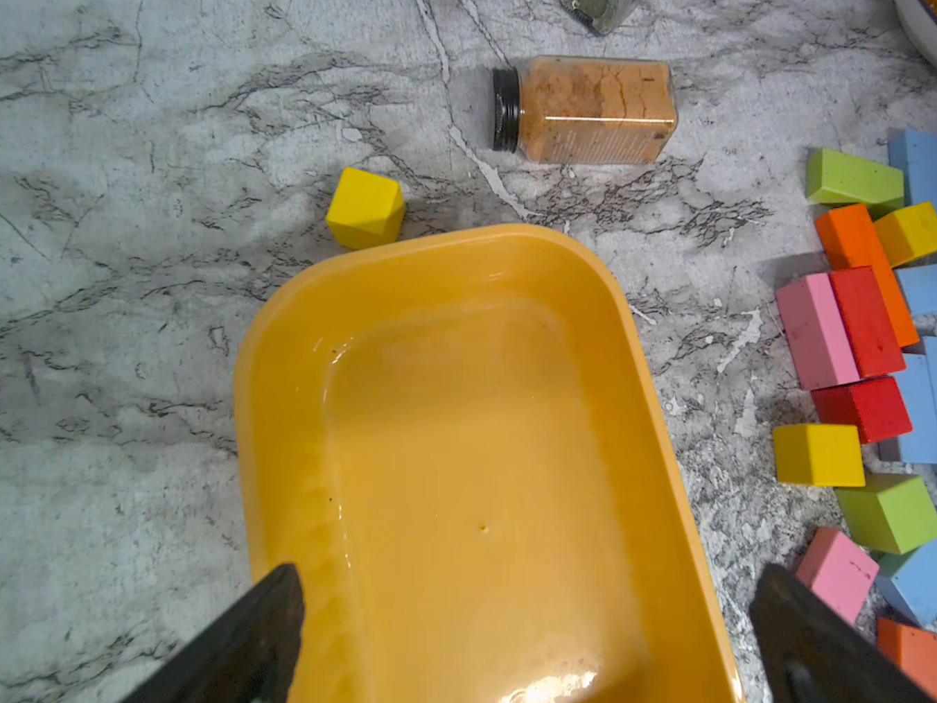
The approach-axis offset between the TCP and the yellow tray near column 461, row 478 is 4.6 inches.
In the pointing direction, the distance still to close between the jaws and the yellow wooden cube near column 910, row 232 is 8.3 inches.
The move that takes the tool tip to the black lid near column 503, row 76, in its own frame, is 0.3 inches left, 3.4 inches up and 8.6 inches forward.
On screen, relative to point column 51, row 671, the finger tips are higher.
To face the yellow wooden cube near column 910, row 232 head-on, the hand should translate 9.2 inches right and 0.3 inches up.
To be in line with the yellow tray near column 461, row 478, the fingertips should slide 1.2 inches left.
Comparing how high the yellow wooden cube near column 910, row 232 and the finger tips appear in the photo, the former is higher.
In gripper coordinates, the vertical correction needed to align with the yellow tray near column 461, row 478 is 3.4 inches down.
